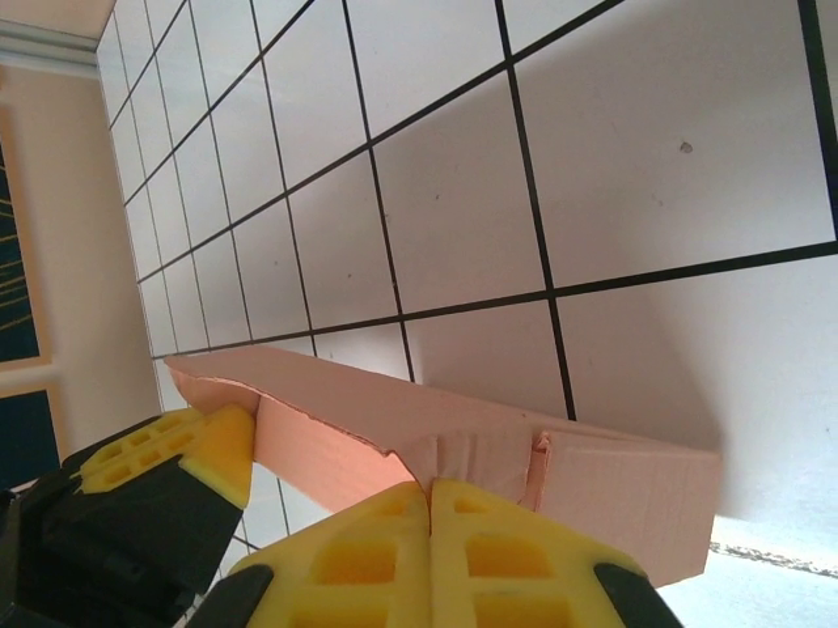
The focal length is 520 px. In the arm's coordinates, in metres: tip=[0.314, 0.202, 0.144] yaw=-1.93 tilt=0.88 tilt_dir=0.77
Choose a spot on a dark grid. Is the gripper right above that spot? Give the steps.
Dark grid: at (816, 62)
Where the gripper would land: (551, 453)
Gap right in the picture ~ 0.026 m
Gap up in the picture ~ 0.098 m
Picture right, in the arm's axes = (cos(yaw), sin(yaw)) = (cos(-1.93), sin(-1.93)) = (-0.352, -0.936)
Picture up, in the arm's axes = (-sin(yaw), cos(yaw)) = (0.936, -0.352)
Move = gap right * picture right + gap up * picture up = 0.026 * (-0.352, -0.936) + 0.098 * (0.936, -0.352) = (0.083, -0.059) m
Goal = tip + move = (0.314, 0.202) + (0.083, -0.059) = (0.397, 0.143) m
Length of the move = sqrt(0.083**2 + (-0.059)**2) = 0.102 m
Lined up (within 0.02 m)? 0.102 >= 0.02, so no
